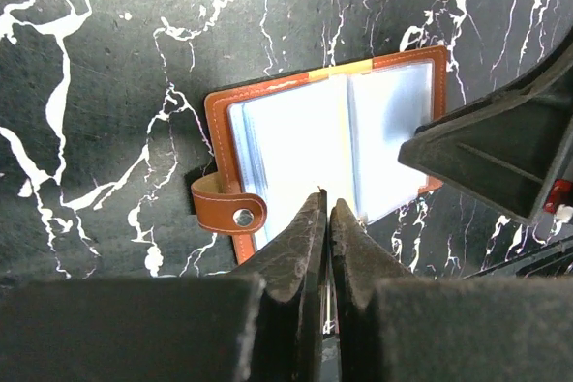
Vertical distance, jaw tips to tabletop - 8.7 centimeters.
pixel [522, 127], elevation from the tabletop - 8.8 centimeters.
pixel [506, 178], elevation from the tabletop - 8.5 centimeters.
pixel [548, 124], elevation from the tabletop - 9.8 centimeters.
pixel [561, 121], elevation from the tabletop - 10.2 centimeters.
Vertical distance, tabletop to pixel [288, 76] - 0.0 centimeters.
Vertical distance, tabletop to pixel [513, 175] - 8.7 centimeters.
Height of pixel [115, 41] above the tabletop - 0.0 centimeters.
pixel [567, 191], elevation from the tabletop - 11.0 centimeters.
